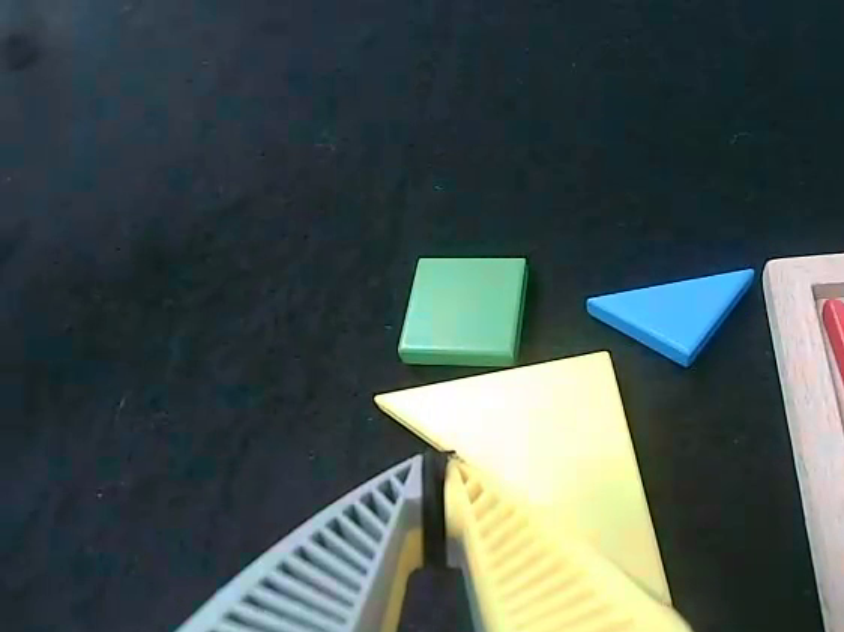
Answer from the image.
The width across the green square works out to 3 centimetres.
